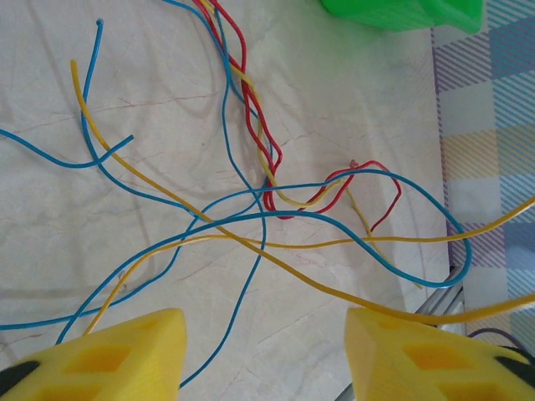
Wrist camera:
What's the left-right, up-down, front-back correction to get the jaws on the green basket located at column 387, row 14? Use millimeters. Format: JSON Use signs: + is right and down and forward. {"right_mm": 116, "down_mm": -96, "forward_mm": 280}
